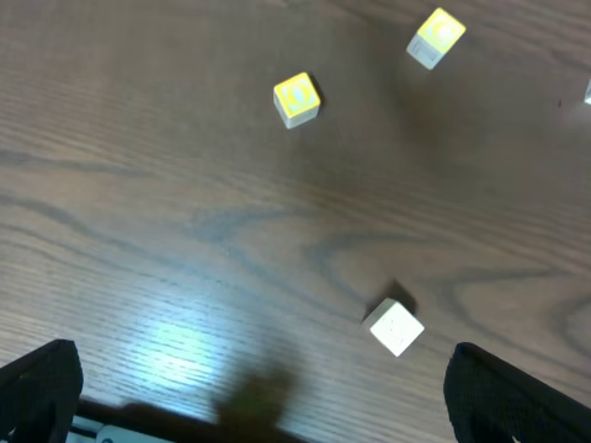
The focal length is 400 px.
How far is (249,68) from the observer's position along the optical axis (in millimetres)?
357

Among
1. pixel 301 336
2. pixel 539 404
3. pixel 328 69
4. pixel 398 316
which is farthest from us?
pixel 328 69

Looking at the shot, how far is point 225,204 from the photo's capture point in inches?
13.55

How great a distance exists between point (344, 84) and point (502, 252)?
0.199m

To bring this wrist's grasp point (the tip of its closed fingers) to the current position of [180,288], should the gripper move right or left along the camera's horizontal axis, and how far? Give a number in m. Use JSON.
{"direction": "left", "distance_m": 0.089}

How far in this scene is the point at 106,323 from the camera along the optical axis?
32.7cm

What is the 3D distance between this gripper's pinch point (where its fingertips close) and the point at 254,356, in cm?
25.2

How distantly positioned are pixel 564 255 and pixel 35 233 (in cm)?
45.7

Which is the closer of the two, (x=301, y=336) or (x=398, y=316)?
(x=398, y=316)

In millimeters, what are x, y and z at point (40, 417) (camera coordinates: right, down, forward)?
(-52, 40, 77)

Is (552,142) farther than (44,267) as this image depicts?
Yes

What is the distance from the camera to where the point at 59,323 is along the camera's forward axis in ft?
1.066

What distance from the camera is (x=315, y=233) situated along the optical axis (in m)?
0.346

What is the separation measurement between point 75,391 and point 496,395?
9.2cm

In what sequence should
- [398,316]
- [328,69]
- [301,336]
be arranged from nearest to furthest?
[398,316] < [301,336] < [328,69]

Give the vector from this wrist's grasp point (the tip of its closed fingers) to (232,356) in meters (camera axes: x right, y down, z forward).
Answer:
(-0.044, 0.079, 0.237)

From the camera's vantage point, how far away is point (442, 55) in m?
0.342

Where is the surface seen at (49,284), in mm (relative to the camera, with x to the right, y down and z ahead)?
(-213, 55, 328)

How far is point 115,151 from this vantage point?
343mm

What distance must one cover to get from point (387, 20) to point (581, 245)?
0.258 meters

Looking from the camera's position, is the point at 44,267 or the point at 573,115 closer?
the point at 44,267

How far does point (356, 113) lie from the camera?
1.177 feet

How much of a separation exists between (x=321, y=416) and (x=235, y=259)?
0.148m

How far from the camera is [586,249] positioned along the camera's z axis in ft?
1.176

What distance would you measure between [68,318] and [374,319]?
0.257 meters

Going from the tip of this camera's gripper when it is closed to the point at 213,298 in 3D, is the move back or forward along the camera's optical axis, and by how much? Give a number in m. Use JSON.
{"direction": "forward", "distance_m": 0.241}

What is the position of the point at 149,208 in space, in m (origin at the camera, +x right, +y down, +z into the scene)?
(-0.128, -0.011, 0.340)
